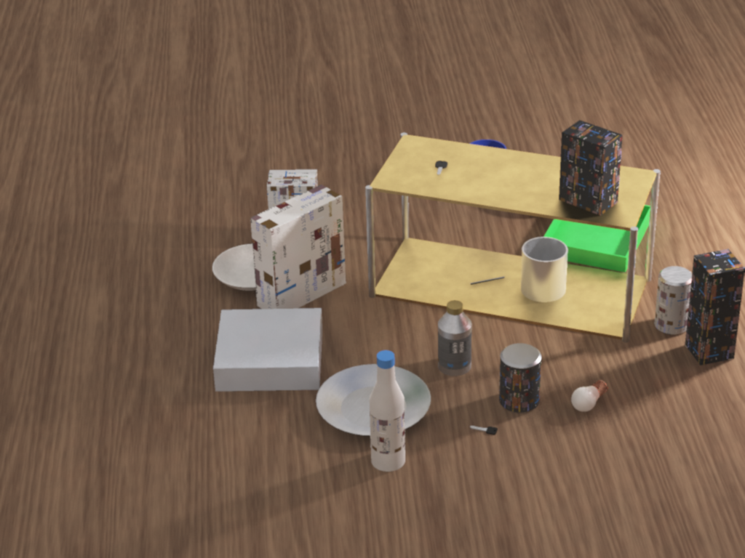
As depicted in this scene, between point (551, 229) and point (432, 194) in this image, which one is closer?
point (432, 194)

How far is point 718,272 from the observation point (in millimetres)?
3003

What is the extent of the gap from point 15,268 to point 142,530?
34.77 inches

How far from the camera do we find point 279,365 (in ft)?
10.036

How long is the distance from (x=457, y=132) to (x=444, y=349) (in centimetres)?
93.4

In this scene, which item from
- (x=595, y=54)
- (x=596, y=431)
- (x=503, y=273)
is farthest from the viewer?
(x=595, y=54)

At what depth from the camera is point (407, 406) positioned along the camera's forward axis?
3.029 metres

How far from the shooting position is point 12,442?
9.769 feet

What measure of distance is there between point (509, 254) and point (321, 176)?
0.530 m

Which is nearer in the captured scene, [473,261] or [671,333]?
[671,333]

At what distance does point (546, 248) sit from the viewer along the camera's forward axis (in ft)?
10.894

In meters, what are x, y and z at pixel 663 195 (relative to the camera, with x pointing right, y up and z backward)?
(0.639, 0.185, -3.628)

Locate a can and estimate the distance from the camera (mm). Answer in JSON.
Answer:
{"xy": [673, 300], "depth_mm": 3149}

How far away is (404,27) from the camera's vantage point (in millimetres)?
4357

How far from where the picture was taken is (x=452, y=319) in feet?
10.016

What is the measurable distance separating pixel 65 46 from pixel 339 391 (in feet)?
5.478

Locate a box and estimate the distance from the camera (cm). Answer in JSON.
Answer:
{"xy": [299, 249], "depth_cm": 323.4}

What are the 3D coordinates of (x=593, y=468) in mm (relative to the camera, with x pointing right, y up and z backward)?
(385, -332, -2879)

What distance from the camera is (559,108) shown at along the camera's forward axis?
396.8 cm
